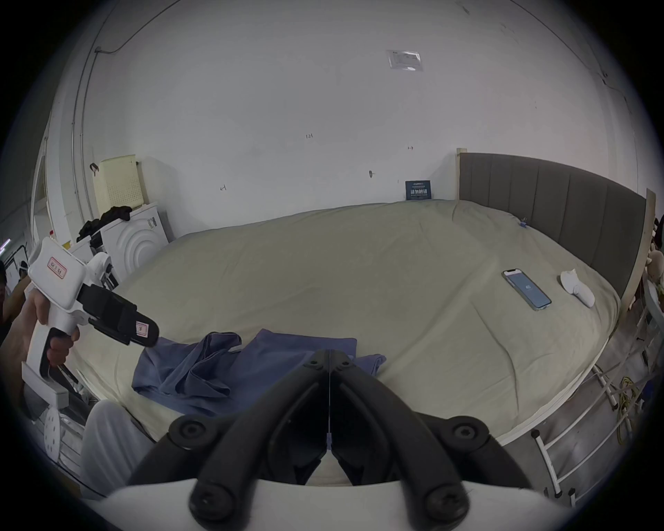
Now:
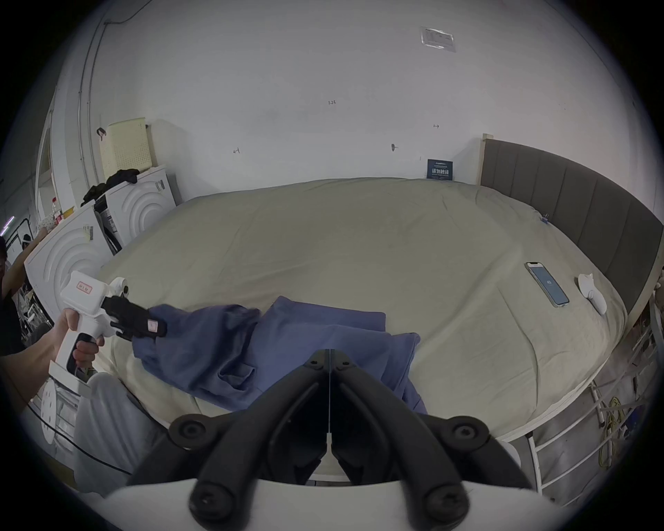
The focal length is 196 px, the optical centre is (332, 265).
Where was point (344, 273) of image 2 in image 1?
[320, 304]
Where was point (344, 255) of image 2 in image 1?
[321, 287]
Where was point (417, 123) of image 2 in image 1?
[391, 148]
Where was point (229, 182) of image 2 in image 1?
[218, 218]
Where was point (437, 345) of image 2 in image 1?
[405, 364]
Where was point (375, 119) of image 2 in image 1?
[351, 148]
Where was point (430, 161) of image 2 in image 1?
[407, 183]
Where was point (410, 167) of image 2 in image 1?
[389, 191]
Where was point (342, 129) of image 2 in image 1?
[321, 161]
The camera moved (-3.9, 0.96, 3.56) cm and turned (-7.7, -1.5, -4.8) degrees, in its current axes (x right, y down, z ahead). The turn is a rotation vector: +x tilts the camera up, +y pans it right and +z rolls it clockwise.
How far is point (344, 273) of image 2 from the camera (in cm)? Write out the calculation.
Same point in image 1: (320, 304)
Lens distortion: small
With the camera's turn undone = (320, 304) rotated by (7.7, 1.5, 4.8) degrees = (323, 276)
Disparity in x = 323 - 344 = -21 px
Pixels from centre = 323 - 332 = -9 px
Depth = (focal length * move right - pixels from centre * move ahead) / disparity = (196 * (-3.9) - (-9) * 3.56) / (-21) = (-764.4 - (-32.04)) / (-21) = -732.36 / (-21) = 34.9 cm
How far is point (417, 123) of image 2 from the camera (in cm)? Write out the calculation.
Same point in image 1: (391, 148)
Lens distortion: too large to triangulate
Depth by eye: about 87.1 cm
